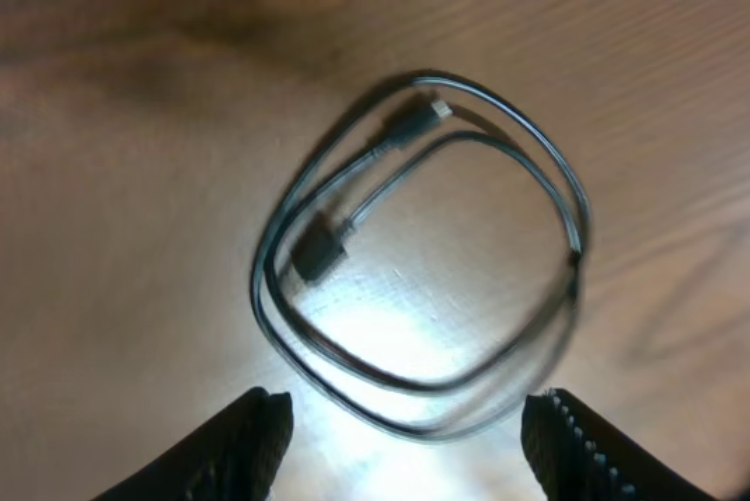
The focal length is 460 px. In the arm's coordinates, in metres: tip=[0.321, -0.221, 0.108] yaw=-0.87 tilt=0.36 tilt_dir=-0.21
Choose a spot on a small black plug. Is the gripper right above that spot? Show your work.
Small black plug: at (317, 251)
Going straight down, the gripper lands at: (333, 269)
Gap right in the picture: about -0.007 m
Gap up in the picture: about 0.009 m
Picture right, in the arm's axes = (cos(yaw), sin(yaw)) = (cos(-0.87), sin(-0.87)) = (0.645, -0.764)
Picture up, in the arm's axes = (-sin(yaw), cos(yaw)) = (0.764, 0.645)
Move = gap right * picture right + gap up * picture up = -0.007 * (0.645, -0.764) + 0.009 * (0.764, 0.645) = (0.002, 0.011) m
Goal = tip + move = (0.321, -0.221) + (0.002, 0.011) = (0.323, -0.210) m
Distance to move = sqrt(0.002^2 + 0.011^2) = 0.011 m
Lined up (within 0.02 m)? 0.011 < 0.02, so yes
